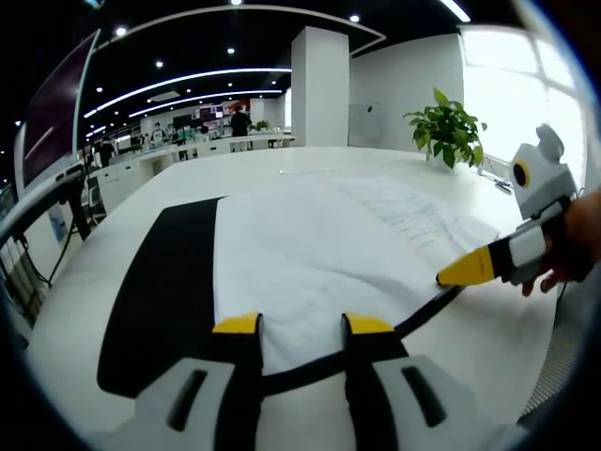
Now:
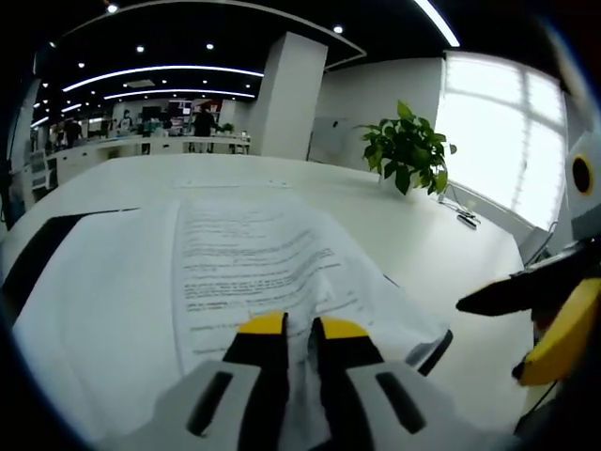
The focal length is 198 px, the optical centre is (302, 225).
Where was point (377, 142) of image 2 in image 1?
[424, 126]
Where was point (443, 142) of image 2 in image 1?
[476, 121]
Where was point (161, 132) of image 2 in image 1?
[200, 138]
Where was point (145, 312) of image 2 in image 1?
[368, 230]
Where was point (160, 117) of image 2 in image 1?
[191, 125]
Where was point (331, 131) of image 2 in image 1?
[367, 116]
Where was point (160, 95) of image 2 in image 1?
[185, 104]
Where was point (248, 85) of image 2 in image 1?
[274, 82]
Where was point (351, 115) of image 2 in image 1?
[383, 98]
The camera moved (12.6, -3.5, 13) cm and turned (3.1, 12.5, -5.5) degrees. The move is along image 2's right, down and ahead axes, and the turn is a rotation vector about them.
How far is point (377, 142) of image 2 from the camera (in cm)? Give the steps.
Same point in image 1: (424, 126)
Lens distortion: too large to triangulate
Estimated depth: about 66.4 cm
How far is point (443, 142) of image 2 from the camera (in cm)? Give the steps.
Same point in image 1: (476, 121)
Lens distortion: too large to triangulate
Estimated depth: about 56.4 cm
